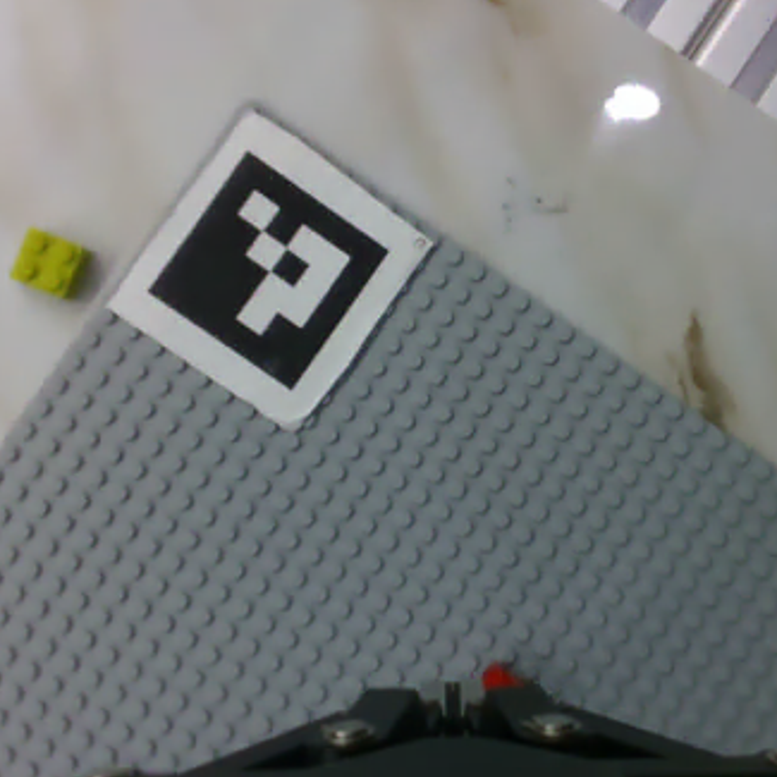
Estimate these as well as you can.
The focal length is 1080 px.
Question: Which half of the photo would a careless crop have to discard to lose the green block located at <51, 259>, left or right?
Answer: Left.

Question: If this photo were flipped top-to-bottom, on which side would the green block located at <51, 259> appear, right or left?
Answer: Left.

